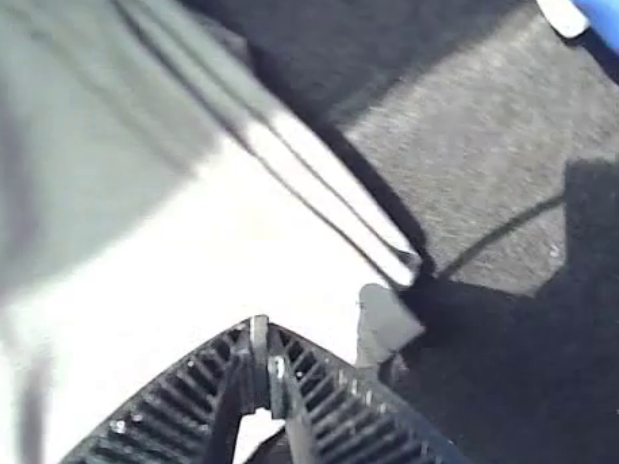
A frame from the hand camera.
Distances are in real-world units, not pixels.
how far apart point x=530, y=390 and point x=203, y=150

About 13.7 centimetres.

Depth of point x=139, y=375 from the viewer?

Its depth is about 20.6 centimetres.

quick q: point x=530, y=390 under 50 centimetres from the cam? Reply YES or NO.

YES

